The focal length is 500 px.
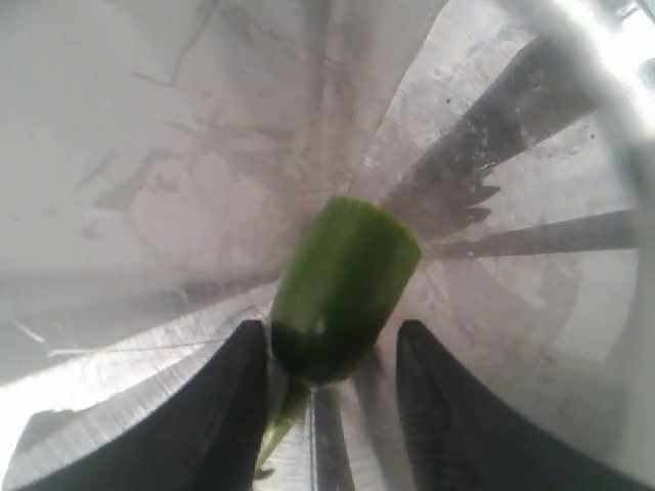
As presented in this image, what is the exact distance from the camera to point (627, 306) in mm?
158

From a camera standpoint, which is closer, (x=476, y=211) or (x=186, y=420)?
(x=186, y=420)

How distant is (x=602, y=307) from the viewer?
15.6 cm

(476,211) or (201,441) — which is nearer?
(201,441)

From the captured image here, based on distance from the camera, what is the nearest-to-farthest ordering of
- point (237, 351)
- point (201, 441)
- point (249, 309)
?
1. point (201, 441)
2. point (237, 351)
3. point (249, 309)

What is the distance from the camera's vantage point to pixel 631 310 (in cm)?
15.8

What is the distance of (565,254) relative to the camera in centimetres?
15.7

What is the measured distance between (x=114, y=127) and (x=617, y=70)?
0.161 m

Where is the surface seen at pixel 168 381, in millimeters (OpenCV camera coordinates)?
(-41, 41, 131)

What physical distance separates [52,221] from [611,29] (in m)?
0.185

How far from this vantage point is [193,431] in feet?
0.240

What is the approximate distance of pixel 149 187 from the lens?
138 millimetres

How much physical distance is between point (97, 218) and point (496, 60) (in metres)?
0.130

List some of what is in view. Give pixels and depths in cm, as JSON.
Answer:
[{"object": "vegetable", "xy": [343, 287], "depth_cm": 11.4}]

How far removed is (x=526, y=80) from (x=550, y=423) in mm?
106

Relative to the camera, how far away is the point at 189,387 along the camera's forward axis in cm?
8.6

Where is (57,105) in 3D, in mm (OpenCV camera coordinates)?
(-73, -32, 139)

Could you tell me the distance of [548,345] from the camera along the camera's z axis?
0.151 meters
